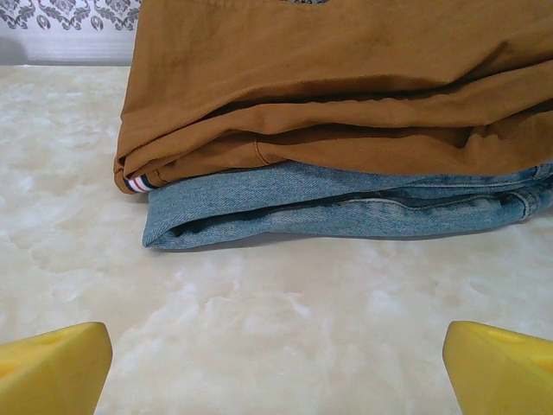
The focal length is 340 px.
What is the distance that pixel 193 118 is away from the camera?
206mm

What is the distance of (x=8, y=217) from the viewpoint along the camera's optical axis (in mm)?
234

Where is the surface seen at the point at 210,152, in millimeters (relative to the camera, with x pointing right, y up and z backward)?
(-41, 36, -209)

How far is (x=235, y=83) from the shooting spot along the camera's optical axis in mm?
263

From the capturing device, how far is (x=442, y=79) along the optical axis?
200 mm

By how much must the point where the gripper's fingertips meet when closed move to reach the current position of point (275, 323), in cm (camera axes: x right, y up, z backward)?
(-0.1, -2.6, -9.3)

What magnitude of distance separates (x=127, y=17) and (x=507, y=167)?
0.410 meters

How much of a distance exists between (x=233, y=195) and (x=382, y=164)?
9.1 centimetres

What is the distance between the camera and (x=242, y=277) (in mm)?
206

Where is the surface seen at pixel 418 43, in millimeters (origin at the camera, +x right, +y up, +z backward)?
(116, 137, -275)

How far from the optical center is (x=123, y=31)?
1.298 ft

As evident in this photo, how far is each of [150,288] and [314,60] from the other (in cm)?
20.7

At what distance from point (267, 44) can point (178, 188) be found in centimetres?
16.3

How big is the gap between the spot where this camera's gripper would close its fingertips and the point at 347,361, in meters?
0.097

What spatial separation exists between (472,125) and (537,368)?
168mm

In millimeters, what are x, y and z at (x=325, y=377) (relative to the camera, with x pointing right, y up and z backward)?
(24, -82, -167)

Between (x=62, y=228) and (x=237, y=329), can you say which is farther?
(x=62, y=228)

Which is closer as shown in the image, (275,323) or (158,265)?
(275,323)

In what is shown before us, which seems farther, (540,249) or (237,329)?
(540,249)

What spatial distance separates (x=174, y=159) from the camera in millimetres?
213

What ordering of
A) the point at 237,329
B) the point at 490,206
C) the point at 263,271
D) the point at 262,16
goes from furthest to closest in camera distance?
the point at 262,16, the point at 490,206, the point at 263,271, the point at 237,329

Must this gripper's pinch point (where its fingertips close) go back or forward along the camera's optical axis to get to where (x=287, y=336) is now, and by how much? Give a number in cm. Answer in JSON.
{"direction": "forward", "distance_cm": 8.8}

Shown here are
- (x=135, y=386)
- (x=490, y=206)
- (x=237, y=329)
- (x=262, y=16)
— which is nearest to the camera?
(x=135, y=386)

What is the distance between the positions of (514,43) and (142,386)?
0.272 meters

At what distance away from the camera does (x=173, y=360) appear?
6.73 inches

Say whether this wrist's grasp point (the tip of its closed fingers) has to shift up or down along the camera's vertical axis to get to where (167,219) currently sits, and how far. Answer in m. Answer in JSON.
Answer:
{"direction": "up", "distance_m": 0.031}

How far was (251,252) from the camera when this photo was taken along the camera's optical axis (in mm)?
220
